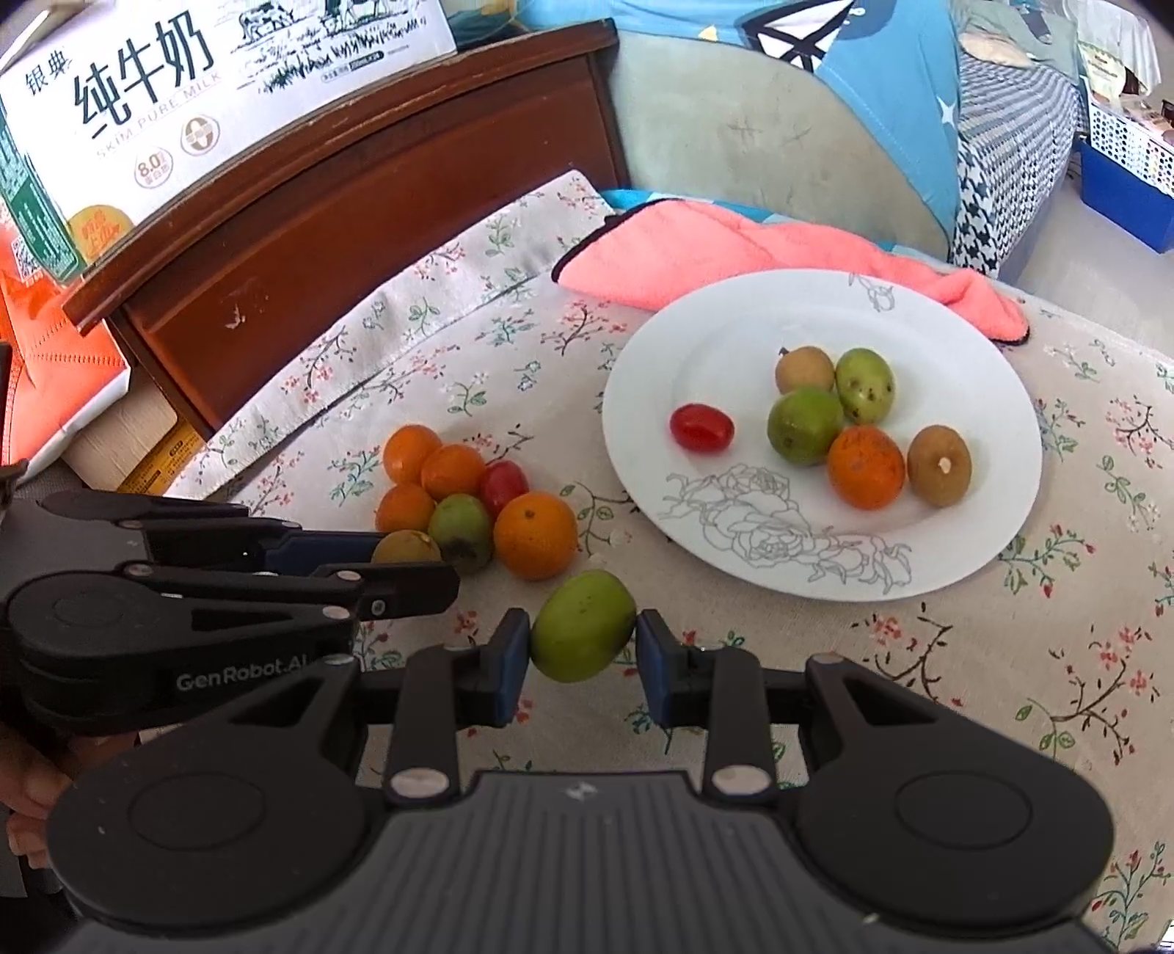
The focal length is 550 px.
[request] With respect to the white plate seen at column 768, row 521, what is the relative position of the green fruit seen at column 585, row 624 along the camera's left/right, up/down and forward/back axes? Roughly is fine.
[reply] left by 7 centimetres, down by 2 centimetres, back by 6 centimetres
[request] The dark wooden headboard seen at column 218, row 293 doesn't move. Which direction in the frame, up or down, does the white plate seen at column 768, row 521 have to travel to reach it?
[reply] up
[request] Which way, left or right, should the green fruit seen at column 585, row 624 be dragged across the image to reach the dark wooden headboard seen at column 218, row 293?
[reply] left
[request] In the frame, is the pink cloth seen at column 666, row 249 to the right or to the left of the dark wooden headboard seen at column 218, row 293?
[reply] right
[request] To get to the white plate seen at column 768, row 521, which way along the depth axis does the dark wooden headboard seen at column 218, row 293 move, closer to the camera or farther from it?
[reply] closer
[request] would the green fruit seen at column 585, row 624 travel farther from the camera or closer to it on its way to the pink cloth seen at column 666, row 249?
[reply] farther
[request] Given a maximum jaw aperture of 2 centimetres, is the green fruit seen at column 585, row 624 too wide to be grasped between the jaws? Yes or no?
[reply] yes
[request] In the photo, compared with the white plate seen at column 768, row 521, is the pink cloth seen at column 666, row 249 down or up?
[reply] up
